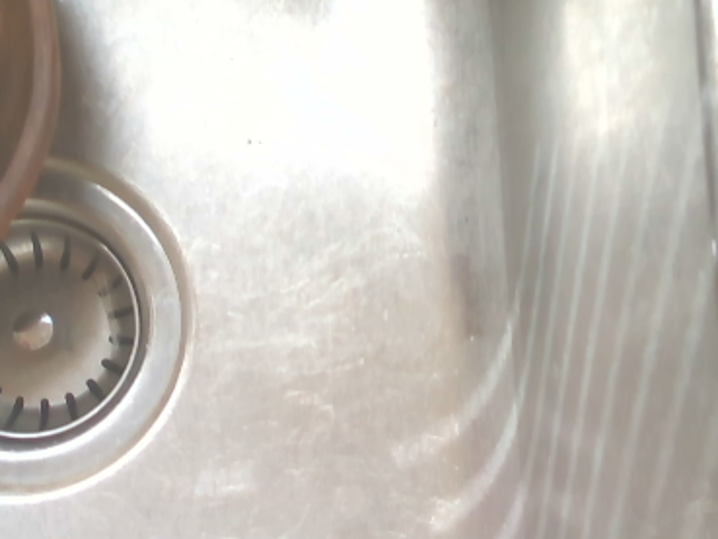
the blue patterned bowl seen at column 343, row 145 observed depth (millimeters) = Not in the image.
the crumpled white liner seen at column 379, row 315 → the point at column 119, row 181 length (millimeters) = Not in view.
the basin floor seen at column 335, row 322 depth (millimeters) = 310
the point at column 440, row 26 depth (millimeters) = 321
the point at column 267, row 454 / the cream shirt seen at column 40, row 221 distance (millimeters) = Cream shirt not found.
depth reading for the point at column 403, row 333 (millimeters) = 311
